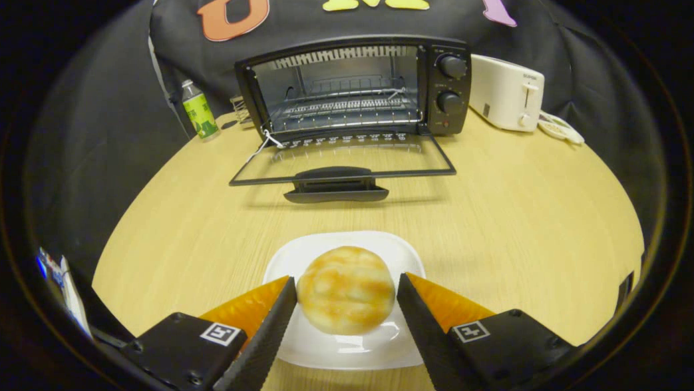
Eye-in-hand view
**Question:** What's farther from the viewpoint: point (x=299, y=127) or point (x=472, y=216)?
Options: point (x=299, y=127) | point (x=472, y=216)
**Answer:** point (x=299, y=127)

**Question:** From the camera, how far is point (x=350, y=51)?
Options: 27.7 cm | 17.4 cm
**Answer:** 27.7 cm

**Question:** Would you say point (x=225, y=273) lies more than 8 cm from where the camera is?
Options: Yes | No
**Answer:** Yes

